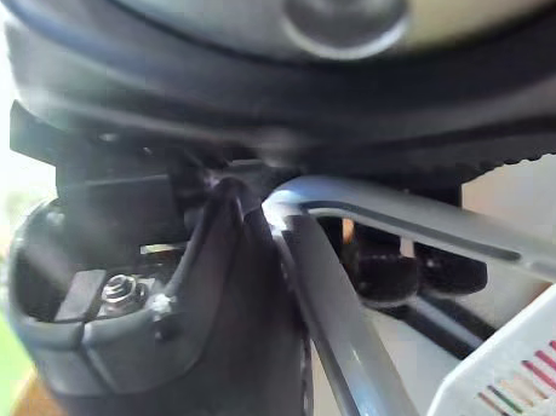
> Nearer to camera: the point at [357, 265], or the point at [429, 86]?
the point at [429, 86]
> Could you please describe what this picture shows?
It is a blurry close-up of black mechanical-looking parts, with a bent grey bar, a small metal fastener and a white item with coloured stripes.
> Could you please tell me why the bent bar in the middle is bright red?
The bent bar is actually grey, not bright red.
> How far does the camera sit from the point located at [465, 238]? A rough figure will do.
78 mm
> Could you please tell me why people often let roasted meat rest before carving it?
Resting helps the meat keep more of its juices when it is cut.
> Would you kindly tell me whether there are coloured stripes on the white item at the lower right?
Yes, the white item at the lower right has coloured stripes.
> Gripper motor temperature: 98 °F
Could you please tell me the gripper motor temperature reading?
98 °F
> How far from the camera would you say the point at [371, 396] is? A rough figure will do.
67 mm
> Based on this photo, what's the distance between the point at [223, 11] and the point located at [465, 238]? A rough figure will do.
65 mm
